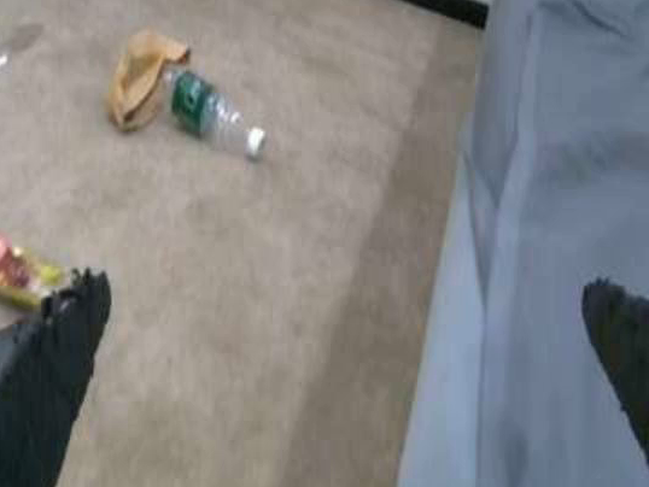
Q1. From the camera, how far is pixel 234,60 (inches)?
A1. 45.7

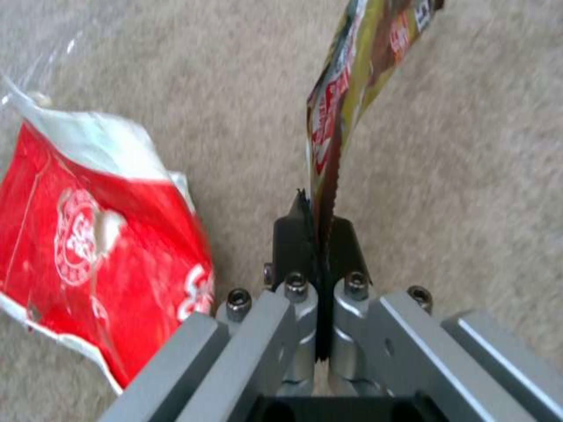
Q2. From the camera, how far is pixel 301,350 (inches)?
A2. 3.6

